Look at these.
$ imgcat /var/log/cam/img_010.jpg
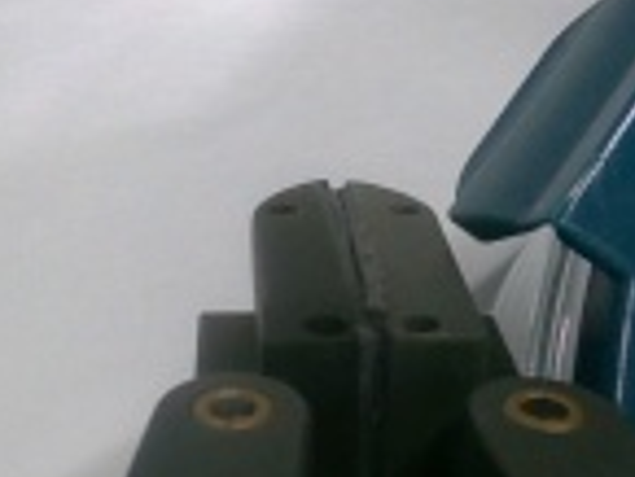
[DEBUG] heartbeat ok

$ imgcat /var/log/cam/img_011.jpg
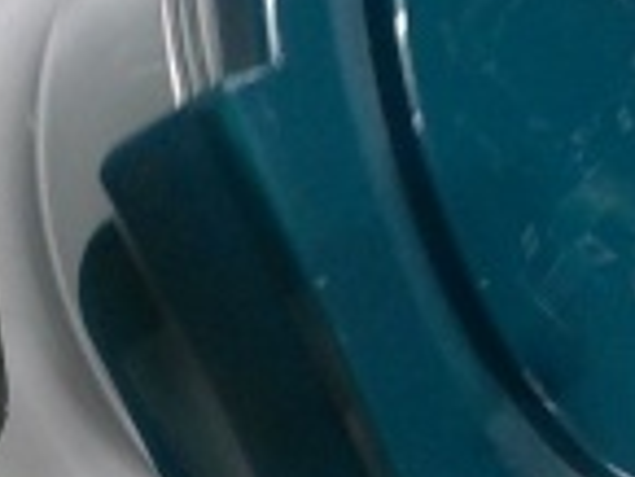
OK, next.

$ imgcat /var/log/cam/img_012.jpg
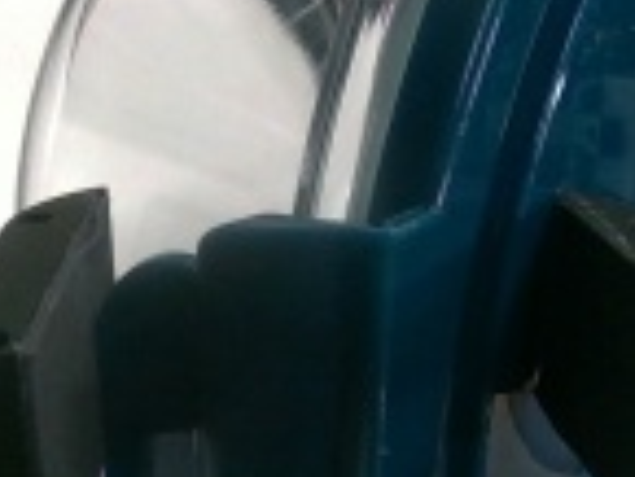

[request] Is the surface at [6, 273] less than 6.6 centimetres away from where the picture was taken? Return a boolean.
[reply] false
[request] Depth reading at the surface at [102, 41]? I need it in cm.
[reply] 14.9 centimetres
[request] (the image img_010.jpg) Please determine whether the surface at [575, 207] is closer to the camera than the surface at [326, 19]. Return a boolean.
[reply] true
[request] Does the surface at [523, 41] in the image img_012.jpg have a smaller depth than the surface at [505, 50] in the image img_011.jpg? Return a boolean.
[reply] true
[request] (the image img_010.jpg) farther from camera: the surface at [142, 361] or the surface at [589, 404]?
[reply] the surface at [142, 361]
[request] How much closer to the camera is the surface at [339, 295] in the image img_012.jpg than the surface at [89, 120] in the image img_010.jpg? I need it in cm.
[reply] 6.1 centimetres
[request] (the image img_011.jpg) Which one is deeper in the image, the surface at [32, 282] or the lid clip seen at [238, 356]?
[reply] the surface at [32, 282]
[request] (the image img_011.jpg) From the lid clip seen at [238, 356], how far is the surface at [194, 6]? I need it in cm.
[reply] 3.5 centimetres
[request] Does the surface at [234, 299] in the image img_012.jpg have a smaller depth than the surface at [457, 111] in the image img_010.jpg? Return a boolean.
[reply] true
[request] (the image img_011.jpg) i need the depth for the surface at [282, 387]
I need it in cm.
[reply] 9.6 centimetres
